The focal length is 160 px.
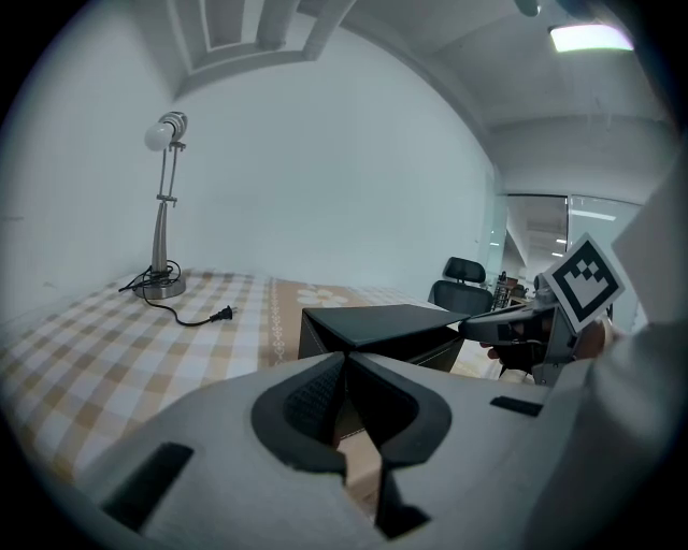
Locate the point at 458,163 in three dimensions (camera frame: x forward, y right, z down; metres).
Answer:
(1.022, 0.949, -0.921)

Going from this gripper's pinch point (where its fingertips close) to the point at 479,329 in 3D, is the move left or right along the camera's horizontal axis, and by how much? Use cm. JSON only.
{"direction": "right", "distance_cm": 15.8}

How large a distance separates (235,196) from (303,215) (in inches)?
10.52

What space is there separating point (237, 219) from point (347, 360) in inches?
24.62

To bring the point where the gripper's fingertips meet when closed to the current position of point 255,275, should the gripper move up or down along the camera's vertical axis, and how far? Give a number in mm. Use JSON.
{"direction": "up", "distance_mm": 49}

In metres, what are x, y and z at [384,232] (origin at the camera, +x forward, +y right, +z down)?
(0.811, 0.208, -0.217)

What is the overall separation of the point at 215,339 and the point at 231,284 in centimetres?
31.9

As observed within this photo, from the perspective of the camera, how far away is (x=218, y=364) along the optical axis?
17.5 centimetres

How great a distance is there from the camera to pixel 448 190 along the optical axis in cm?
100.6

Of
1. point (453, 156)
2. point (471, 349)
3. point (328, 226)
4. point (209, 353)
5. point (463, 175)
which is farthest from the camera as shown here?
point (463, 175)

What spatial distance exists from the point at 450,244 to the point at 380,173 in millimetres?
823

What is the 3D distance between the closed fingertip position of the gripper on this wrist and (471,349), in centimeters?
40.1

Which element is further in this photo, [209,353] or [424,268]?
[424,268]

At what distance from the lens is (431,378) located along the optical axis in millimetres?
65

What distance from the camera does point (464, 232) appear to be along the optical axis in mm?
1220

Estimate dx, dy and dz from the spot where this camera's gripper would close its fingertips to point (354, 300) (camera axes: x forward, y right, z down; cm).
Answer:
(46.4, 2.8, 4.0)

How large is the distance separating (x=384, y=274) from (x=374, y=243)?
18.6 cm

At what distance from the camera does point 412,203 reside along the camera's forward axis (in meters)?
0.858

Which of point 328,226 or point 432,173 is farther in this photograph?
point 432,173

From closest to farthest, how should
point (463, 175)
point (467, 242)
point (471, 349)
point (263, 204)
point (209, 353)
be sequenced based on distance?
point (209, 353)
point (471, 349)
point (263, 204)
point (463, 175)
point (467, 242)

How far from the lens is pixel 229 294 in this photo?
40.2 centimetres

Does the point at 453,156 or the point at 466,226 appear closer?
the point at 453,156

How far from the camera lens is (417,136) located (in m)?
0.783

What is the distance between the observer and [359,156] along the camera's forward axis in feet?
2.155

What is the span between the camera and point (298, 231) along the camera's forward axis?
2.042ft

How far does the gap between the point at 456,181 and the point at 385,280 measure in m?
1.044

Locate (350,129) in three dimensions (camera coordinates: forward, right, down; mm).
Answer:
(605, 32, -678)
